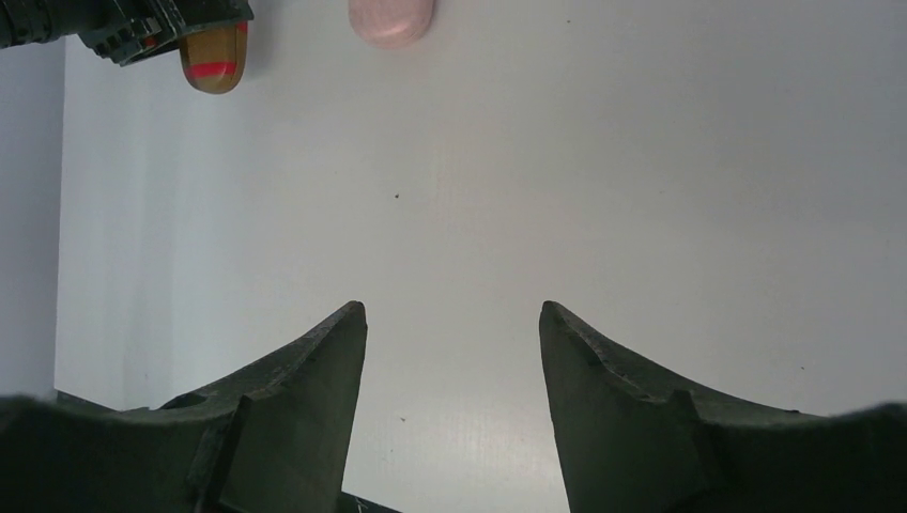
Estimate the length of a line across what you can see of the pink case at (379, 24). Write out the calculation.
Actual size ≈ 5.8 cm
Edges: (351, 24), (429, 24)
Size in the image = 429 − 351 = 78 px
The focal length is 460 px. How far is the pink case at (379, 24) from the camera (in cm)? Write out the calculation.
Depth = focal length × actual size ÷ size in the image = 460 × 5.8 ÷ 78 = 34.2 cm
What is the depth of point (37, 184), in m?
0.652
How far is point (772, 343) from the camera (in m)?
0.228
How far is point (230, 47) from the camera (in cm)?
37.0
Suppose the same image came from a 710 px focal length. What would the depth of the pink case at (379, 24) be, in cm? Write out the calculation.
Depth = focal length × actual size ÷ size in the image = 710 × 5.8 ÷ 78 = 52.8 cm
